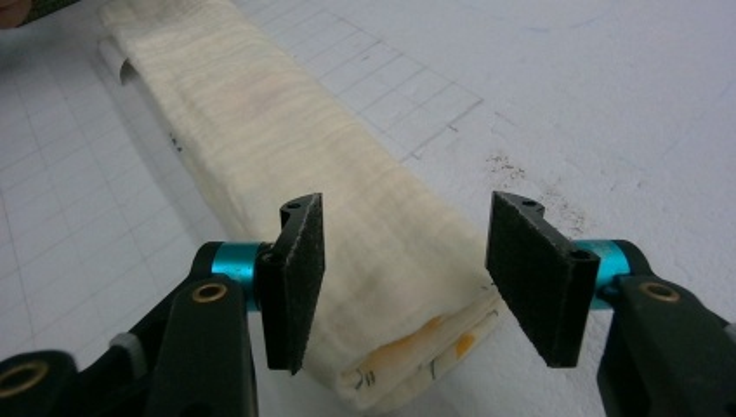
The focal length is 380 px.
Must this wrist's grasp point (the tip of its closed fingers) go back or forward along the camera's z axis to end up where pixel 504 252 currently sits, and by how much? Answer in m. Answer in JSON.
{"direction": "back", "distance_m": 0.023}

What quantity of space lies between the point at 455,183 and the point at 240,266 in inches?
4.17

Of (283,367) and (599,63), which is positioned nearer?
(283,367)

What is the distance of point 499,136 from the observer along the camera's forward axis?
0.557 feet

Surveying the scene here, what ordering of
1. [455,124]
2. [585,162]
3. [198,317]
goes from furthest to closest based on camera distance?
[455,124]
[585,162]
[198,317]

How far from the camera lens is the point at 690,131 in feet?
0.513

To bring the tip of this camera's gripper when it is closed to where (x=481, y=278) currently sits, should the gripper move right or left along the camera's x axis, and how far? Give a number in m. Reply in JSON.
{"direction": "right", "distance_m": 0.026}

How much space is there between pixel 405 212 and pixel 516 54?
0.409ft

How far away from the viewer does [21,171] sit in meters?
0.205

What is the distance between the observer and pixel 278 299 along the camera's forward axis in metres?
0.068

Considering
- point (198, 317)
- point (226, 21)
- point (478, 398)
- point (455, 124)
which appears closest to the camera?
point (198, 317)

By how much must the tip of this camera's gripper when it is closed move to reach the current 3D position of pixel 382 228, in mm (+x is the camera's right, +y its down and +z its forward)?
(-4, 0, 8)

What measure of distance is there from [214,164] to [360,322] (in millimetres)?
105

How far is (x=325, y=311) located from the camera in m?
0.106

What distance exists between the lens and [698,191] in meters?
0.141

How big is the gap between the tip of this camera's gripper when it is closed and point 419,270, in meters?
0.022

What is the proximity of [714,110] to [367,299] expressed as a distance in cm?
17.2

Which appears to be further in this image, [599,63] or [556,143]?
[599,63]

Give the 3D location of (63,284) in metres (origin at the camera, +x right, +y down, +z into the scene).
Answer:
(-0.129, 0.032, 0.159)

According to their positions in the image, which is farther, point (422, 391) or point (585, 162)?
point (585, 162)

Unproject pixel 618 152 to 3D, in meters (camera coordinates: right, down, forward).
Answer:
(0.104, -0.023, 0.156)

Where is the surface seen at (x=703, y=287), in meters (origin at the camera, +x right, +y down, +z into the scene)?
(0.109, 0.026, 0.122)

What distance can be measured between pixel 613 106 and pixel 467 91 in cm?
6.5

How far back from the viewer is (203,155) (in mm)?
169

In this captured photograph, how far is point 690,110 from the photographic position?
0.533ft

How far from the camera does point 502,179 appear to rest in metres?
0.156
